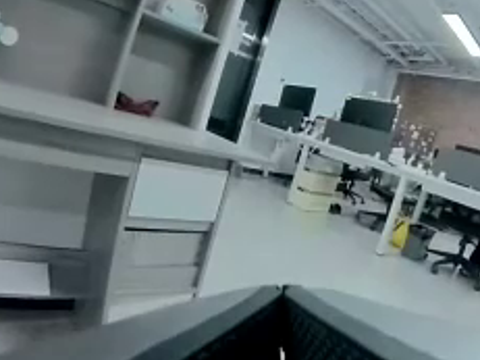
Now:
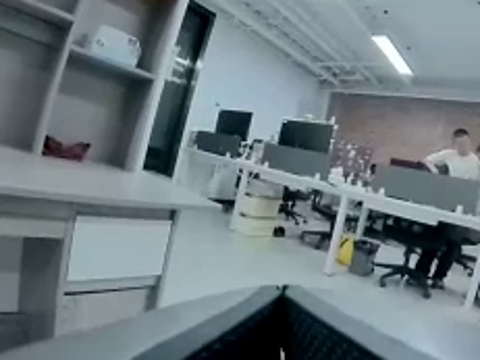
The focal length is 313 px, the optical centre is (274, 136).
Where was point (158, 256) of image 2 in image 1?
[214, 204]
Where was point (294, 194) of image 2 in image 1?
[353, 173]
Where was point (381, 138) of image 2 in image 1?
[447, 122]
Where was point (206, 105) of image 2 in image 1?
[271, 79]
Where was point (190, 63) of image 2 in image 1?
[256, 38]
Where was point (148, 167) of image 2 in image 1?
[212, 129]
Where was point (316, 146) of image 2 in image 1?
[379, 125]
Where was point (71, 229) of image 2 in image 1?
[136, 169]
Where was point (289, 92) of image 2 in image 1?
[355, 70]
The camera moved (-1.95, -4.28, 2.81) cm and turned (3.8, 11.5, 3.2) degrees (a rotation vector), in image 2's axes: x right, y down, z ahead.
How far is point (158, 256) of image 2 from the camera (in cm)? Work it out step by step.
Match in image 1: (214, 204)
Lens distortion: too large to triangulate
Depth ≈ 61.6 cm
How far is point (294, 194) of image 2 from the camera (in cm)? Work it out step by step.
Match in image 1: (353, 173)
Lens distortion: small
Corrected for the turn = (353, 173) rotated by (-3.8, -11.5, -3.2) degrees = (291, 190)
Disparity in y = 190 - 194 = -4 px, too small to triangulate
Depth ≈ 472.3 cm
